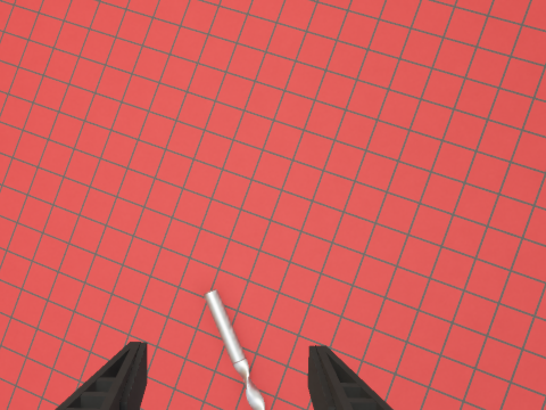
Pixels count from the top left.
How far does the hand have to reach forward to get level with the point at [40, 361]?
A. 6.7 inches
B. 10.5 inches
A
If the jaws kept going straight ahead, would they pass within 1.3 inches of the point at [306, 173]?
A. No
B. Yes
A
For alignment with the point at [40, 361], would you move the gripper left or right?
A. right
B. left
B
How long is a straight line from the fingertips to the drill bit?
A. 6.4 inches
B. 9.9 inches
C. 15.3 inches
A
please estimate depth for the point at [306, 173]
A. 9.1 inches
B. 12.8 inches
B
